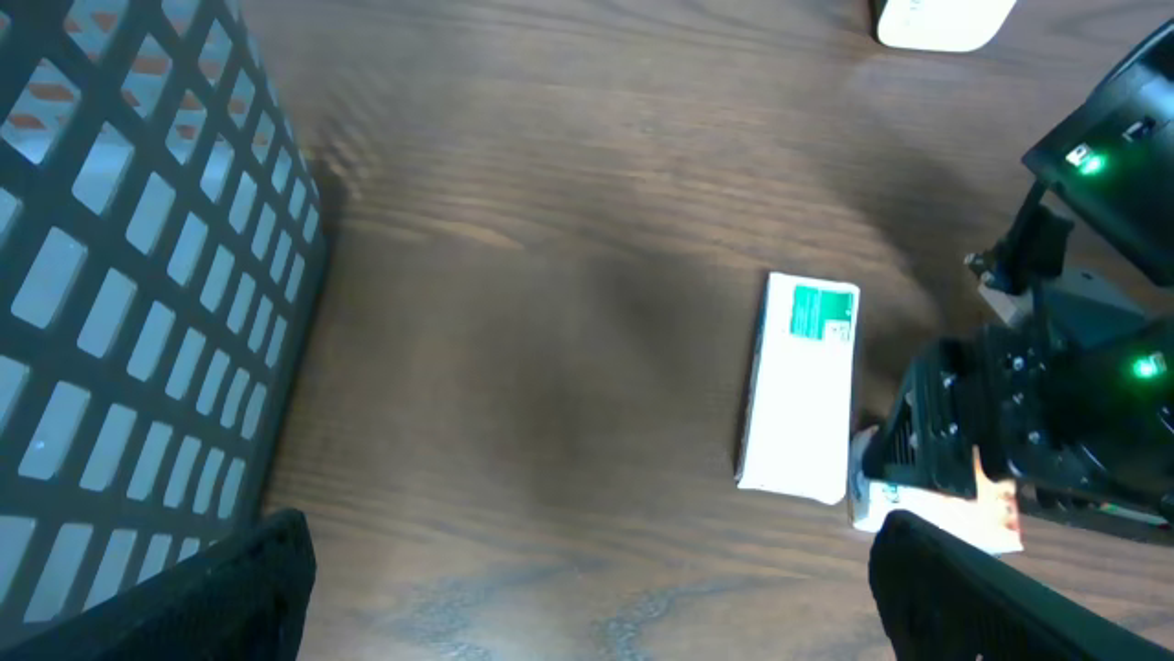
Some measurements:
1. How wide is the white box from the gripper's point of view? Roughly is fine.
5 centimetres
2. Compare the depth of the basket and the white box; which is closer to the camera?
The basket
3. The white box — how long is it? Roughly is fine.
12 centimetres
